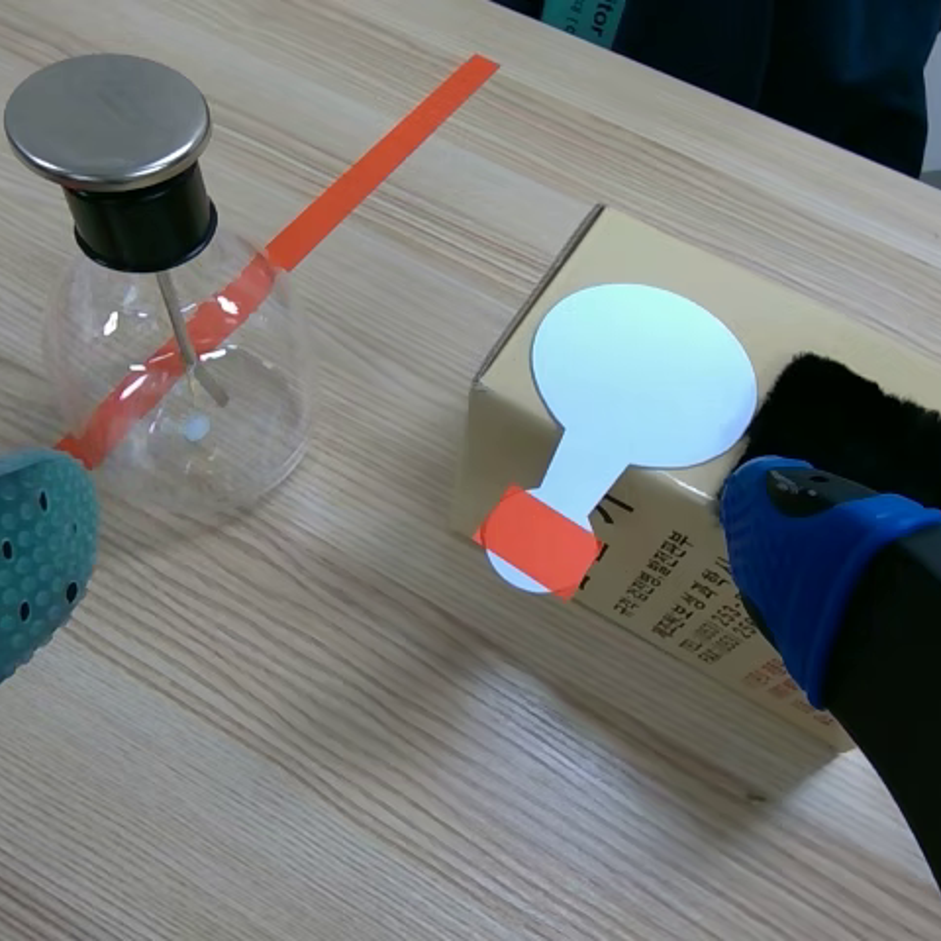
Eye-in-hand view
Would a person carrying the box located at (657,583) over to the cap located at (112,128) have to move it toward the right or the left side of the photo?
Left
In image coordinates, must the cap located at (112,128) move up or down to reach the box located at (657,583)?
Down
